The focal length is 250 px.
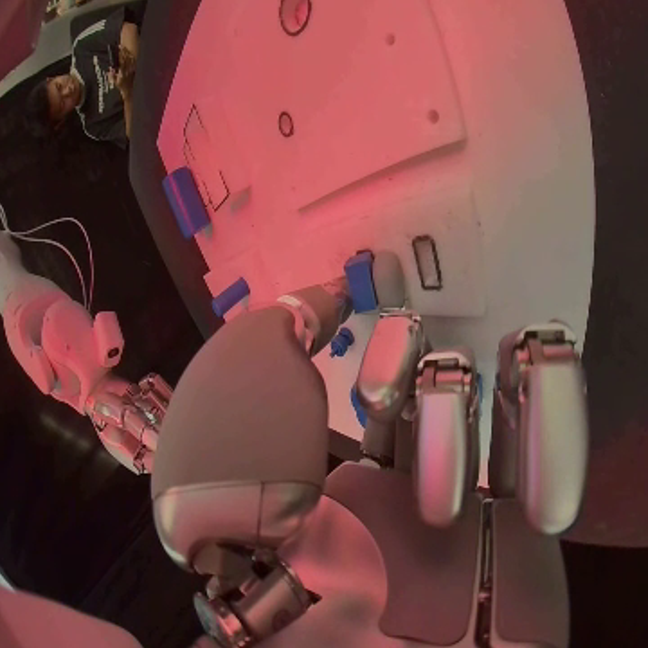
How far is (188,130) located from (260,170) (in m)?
0.082

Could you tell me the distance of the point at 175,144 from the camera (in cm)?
22.5

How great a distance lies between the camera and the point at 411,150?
0.308 feet

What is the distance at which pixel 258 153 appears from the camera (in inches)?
6.22

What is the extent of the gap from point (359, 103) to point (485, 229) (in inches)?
3.03

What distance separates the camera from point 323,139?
118 mm

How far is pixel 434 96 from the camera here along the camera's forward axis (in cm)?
7.6

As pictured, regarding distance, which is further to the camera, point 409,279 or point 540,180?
point 409,279

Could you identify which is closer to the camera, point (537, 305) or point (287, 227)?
point (537, 305)

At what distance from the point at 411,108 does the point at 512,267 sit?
0.076m

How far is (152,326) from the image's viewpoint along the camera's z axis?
862 mm

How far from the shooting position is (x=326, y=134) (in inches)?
4.52

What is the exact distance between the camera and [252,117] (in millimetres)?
143

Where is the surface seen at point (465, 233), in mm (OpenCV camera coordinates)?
(66, -35, 100)

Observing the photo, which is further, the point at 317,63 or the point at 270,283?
the point at 270,283

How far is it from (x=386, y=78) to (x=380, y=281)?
81mm

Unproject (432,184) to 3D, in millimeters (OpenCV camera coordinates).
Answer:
(50, -53, 100)

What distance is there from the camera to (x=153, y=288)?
2.789ft

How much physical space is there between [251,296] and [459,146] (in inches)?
8.46

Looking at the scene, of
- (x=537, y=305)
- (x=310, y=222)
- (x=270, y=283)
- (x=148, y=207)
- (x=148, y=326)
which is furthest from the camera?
(x=148, y=326)

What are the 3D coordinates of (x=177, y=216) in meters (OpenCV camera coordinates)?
(-0.161, -0.092, 0.232)

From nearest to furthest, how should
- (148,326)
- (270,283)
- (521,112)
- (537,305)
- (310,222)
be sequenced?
(521,112), (537,305), (310,222), (270,283), (148,326)

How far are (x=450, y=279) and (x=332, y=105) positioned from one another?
0.095 m
